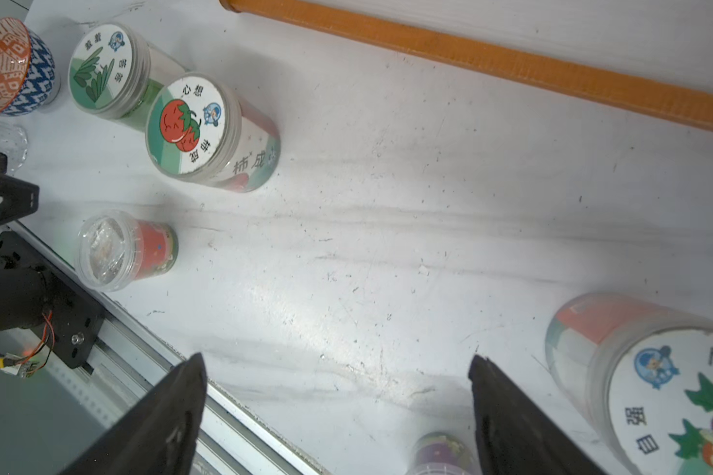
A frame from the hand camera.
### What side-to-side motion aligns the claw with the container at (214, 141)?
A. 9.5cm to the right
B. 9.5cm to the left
B

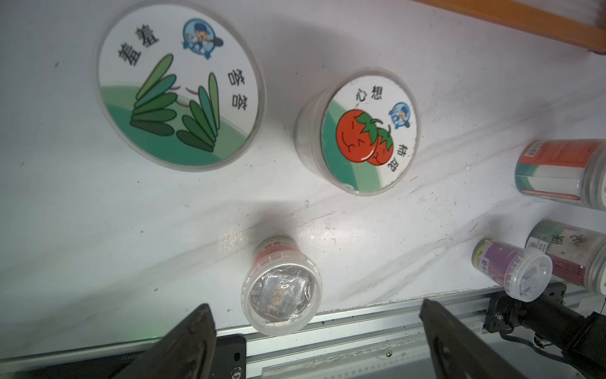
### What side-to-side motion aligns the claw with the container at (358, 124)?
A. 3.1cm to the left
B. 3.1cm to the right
B

